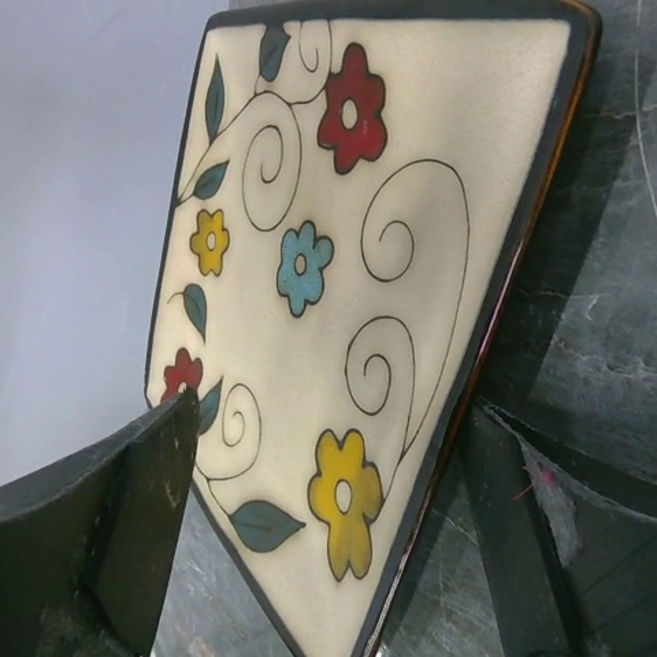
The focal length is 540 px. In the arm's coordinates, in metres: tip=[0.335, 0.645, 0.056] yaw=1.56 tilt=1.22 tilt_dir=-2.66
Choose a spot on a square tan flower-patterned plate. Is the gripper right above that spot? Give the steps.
Square tan flower-patterned plate: pixel (371, 149)
Going straight down, the gripper lands at: (385, 402)
Gap right in the image ≈ -0.001 m
Gap up in the image ≈ 0.079 m
Image right, in the arm's axes = (cos(yaw), sin(yaw)) = (cos(1.56), sin(1.56)) = (0.011, 1.000)
Image up, in the arm's axes = (-sin(yaw), cos(yaw)) = (-1.000, 0.011)
Move = gap right × image right + gap up × image up = -0.001 × (0.011, 1.000) + 0.079 × (-1.000, 0.011) = (-0.079, 0.000) m
Target = tip + move = (0.335, 0.645) + (-0.079, 0.000) = (0.256, 0.645) m
Distance to move = √((-0.079)² + 0.000²) = 0.079 m
Lined up (within 0.02 m)? 0.079 ≥ 0.02, so no
